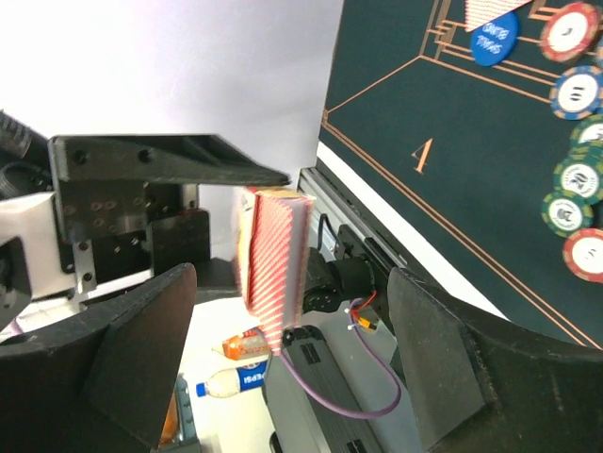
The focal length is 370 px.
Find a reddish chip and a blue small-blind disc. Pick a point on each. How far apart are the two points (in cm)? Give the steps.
Reddish chip: pixel (582, 249), depth ≈ 27.6 cm
Blue small-blind disc: pixel (495, 38), depth ≈ 34.0 cm
Offset in the image plane ≈ 19.4 cm
Depth offset = 34.0 - 27.6 = 6.4 cm
Distance = sqrt(offset in the image plane^2 + depth offset^2) = sqrt(19.4^2 + 6.4^2) = 20.4 cm
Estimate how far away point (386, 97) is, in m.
0.501
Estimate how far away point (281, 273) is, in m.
0.165
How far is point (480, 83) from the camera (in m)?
0.362
